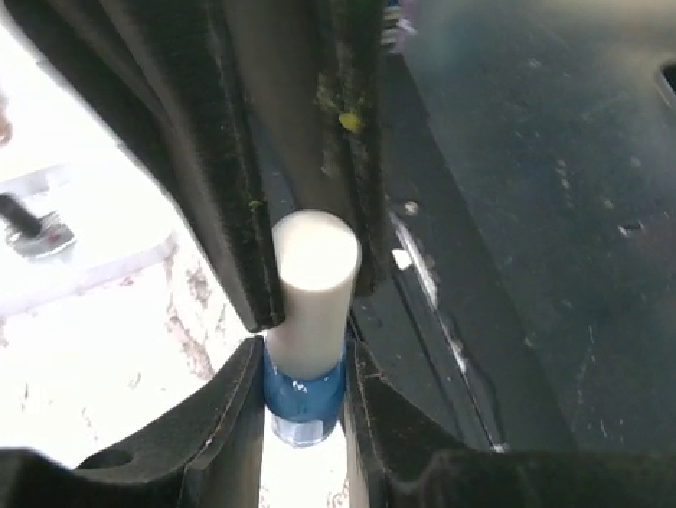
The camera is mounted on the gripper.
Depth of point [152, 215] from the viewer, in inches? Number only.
16
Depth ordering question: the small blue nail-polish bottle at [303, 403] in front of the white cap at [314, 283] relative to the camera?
No.
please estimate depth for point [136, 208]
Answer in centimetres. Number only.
41
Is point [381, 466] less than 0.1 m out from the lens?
Yes.
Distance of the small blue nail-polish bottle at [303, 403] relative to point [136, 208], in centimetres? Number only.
33
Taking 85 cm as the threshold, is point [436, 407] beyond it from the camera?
No.
